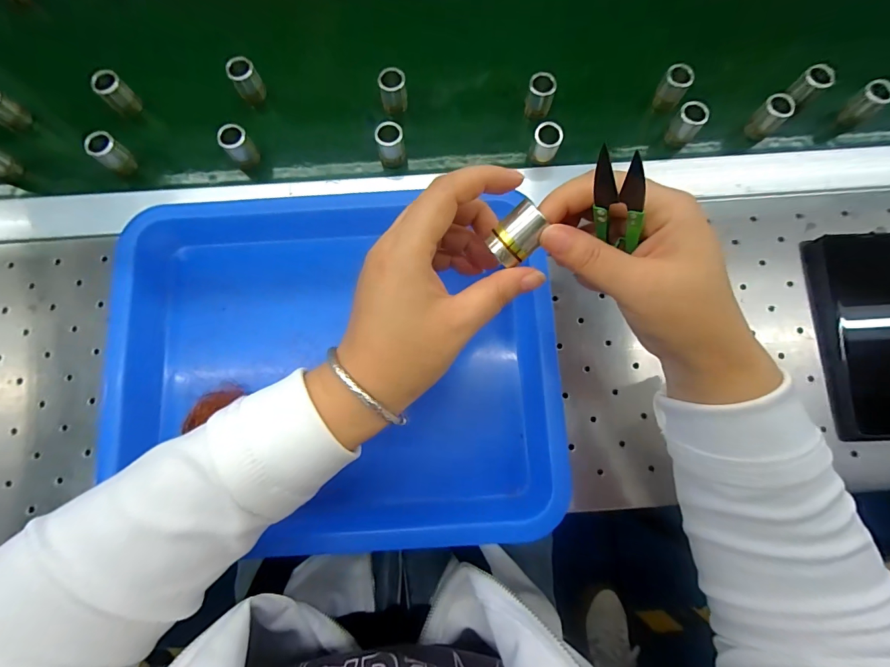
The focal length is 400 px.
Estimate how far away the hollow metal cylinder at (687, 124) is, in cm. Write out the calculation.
Opposite edges: (702, 102), (671, 146)
Physical size ≈ 4.7 cm
Size in pixels = √((702 − 671)² + (146 − 102)²) = 54 px
Distance = focal length × physical size / size in pixels = 400 × 4.7 / 54 = 34.8 cm
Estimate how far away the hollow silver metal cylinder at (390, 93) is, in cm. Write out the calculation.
Opposite edges: (389, 66), (397, 114)
Physical size ≈ 4.3 cm
Size in pixels = √((397 − 389)² + (114 − 66)²) = 49 px
Distance = focal length × physical size / size in pixels = 400 × 4.3 / 49 = 35.1 cm
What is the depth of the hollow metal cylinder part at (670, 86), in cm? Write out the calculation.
Opposite edges: (687, 64), (657, 111)
Physical size ≈ 4.9 cm
Size in pixels = √((687 − 657)² + (111 − 64)²) = 56 px
Distance = focal length × physical size / size in pixels = 400 × 4.9 / 56 = 35.0 cm
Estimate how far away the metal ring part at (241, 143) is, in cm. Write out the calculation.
Opposite edges: (221, 126), (256, 165)
Physical size ≈ 4.5 cm
Size in pixels = √((256 − 221)² + (165 − 126)²) = 52 px
Distance = focal length × physical size / size in pixels = 400 × 4.5 / 52 = 34.6 cm
